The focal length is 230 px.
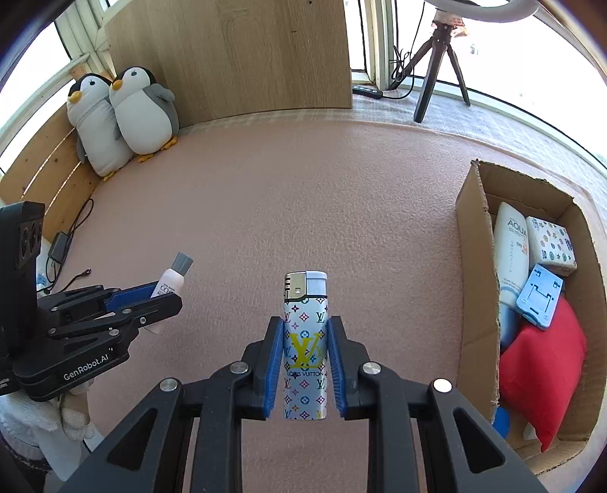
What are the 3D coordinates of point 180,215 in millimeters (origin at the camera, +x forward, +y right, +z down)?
(270, -162, -63)

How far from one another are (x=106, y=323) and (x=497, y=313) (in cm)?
22.3

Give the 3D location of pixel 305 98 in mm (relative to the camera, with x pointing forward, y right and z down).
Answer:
(330, 1, -284)

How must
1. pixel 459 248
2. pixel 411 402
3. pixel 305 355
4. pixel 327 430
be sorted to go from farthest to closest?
pixel 459 248 → pixel 327 430 → pixel 305 355 → pixel 411 402

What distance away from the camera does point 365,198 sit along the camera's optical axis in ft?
0.76

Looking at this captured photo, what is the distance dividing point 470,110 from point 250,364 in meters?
0.54

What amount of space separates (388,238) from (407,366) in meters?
0.11

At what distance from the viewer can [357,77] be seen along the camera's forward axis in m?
0.37

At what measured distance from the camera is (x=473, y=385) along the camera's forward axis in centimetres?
10.8

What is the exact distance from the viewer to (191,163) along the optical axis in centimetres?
32.6

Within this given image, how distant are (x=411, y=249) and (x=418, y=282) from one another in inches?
1.28

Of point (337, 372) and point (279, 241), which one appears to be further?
point (279, 241)

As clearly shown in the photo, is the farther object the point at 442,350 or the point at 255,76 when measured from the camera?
the point at 255,76

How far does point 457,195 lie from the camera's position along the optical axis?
0.21m

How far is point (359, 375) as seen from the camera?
0.07 meters

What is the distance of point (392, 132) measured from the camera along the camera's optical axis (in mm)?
279

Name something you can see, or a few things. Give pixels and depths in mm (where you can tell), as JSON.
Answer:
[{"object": "blue stand", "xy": [539, 296]}, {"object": "tripod", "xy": [440, 49]}, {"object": "white tube", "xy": [510, 250]}, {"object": "cardboard box", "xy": [476, 288], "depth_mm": 139}, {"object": "patterned lighter", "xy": [305, 341], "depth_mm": 110}, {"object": "red pouch", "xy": [543, 376]}]

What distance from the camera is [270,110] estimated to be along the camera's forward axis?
361 millimetres
